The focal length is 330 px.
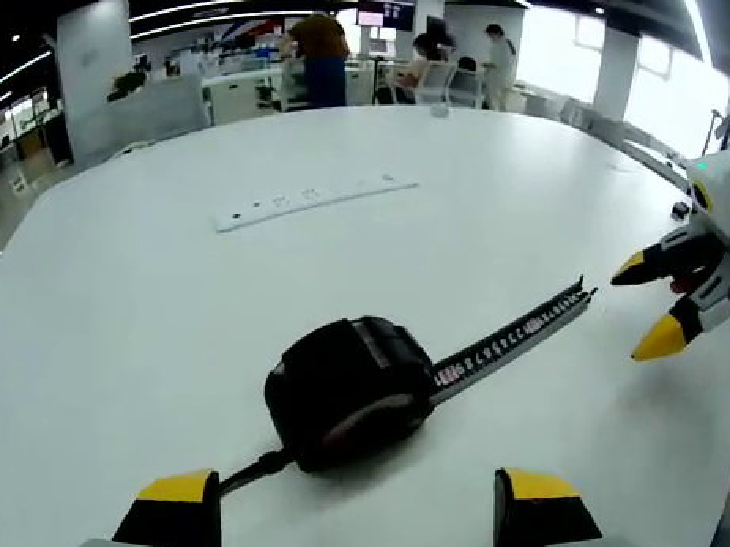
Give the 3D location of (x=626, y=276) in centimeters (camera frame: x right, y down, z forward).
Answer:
(24.5, -0.5, 24.3)

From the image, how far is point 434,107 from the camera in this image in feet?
3.242

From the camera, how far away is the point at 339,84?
2890 mm

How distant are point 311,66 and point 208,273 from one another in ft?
10.285

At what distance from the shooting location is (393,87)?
3.606 m

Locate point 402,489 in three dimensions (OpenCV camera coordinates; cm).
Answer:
(2.2, 12.6, 16.6)

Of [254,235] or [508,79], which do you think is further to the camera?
[508,79]

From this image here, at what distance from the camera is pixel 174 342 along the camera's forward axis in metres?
0.243

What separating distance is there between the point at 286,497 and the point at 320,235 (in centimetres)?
27.3

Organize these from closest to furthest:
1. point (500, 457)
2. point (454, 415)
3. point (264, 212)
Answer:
point (500, 457)
point (454, 415)
point (264, 212)

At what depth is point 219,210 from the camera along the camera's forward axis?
16.38 inches

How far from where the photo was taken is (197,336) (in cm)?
25.0

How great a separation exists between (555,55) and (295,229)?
5405mm

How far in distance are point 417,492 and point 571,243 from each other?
1.296ft

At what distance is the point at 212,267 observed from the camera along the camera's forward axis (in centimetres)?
32.2

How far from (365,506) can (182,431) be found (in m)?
0.132

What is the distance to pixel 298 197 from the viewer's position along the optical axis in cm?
44.5

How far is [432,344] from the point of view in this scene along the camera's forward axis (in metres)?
0.255

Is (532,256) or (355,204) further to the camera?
(355,204)

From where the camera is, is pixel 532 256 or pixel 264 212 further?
pixel 264 212

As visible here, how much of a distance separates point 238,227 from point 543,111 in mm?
5029

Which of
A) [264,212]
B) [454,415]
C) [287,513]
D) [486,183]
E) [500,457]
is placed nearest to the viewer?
[287,513]

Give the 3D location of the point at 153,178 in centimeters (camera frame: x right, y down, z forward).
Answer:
(-39.9, -19.1, 52.7)
